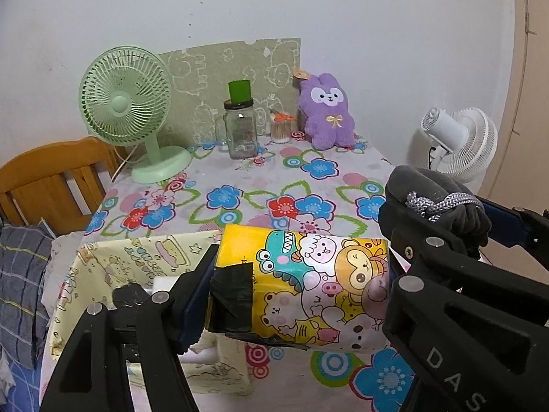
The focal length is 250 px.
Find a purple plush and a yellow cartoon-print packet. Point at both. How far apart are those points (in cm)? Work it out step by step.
Purple plush: at (330, 124), depth ≈ 61.1 cm
Yellow cartoon-print packet: at (281, 288), depth ≈ 9.1 cm
Offset in the image plane ≈ 20.9 cm
Depth offset = 61.1 − 9.1 = 52.0 cm
Total distance = √(offset in the image plane² + depth offset²) = √(20.9² + 52.0²) = 56.0 cm
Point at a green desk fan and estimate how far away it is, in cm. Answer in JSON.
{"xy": [125, 88], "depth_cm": 35.7}
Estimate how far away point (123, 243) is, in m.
0.227
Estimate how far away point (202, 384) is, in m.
0.142
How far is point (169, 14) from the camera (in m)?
0.469
